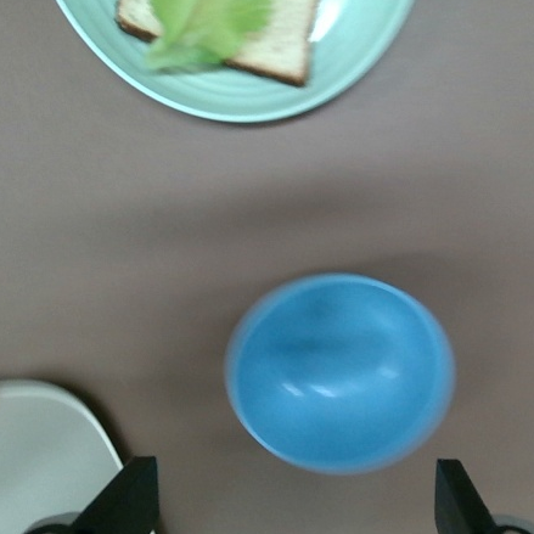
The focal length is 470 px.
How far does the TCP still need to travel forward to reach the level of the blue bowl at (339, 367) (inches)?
6.6 inches or so.
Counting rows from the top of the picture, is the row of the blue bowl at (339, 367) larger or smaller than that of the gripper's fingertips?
The row number is smaller for the blue bowl at (339, 367).
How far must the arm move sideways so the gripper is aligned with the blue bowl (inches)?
0.7 inches to the right or so.
